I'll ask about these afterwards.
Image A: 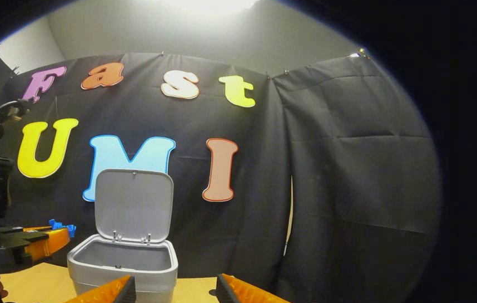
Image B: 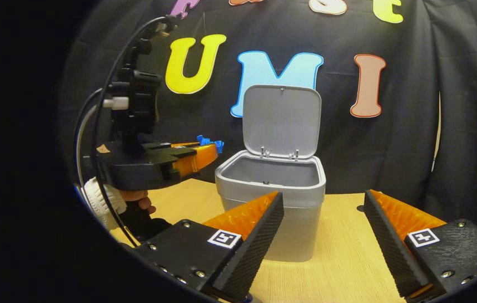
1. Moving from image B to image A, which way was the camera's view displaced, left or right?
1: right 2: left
1
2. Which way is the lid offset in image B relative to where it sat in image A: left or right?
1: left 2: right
2
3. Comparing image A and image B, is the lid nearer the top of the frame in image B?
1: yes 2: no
1
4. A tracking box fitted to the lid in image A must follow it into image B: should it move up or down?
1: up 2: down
1
